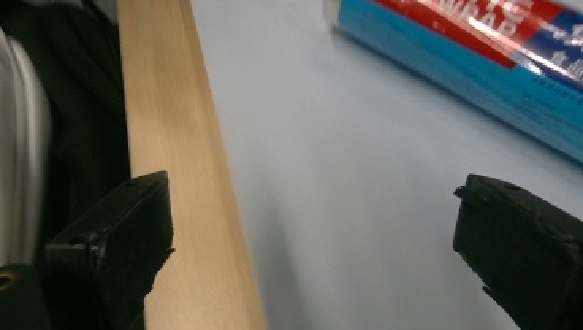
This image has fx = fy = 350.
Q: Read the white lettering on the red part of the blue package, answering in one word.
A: wrap
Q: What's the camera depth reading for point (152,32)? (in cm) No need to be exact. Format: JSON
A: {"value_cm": 26}
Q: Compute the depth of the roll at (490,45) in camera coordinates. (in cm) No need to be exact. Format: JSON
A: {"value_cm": 18}
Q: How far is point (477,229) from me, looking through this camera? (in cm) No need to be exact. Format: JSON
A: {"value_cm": 9}
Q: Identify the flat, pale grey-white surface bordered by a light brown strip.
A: a tabletop
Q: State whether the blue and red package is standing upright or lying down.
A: lying down
